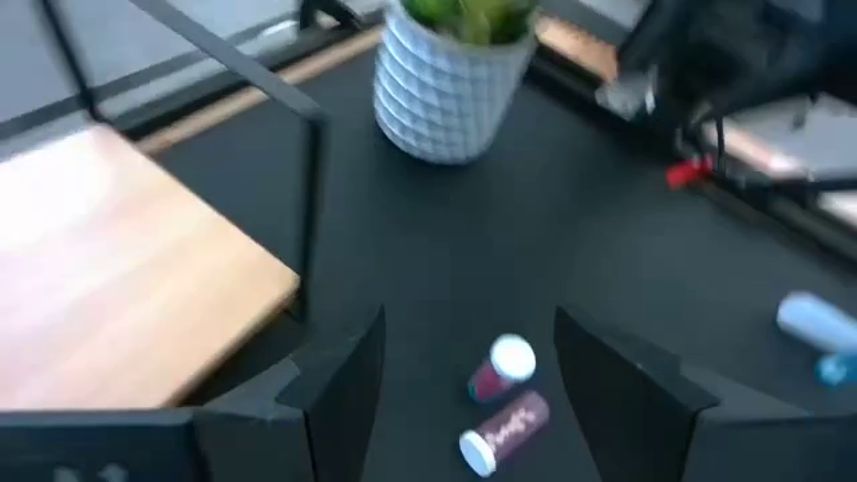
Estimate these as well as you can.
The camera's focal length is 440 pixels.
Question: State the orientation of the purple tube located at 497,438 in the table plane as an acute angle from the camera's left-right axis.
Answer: about 32°

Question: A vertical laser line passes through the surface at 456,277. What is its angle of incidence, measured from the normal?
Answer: about 0°

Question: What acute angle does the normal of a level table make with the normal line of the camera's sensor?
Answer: about 38°

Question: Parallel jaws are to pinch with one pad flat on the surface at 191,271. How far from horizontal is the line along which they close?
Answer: about 89°

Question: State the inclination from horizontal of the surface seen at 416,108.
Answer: about 89°

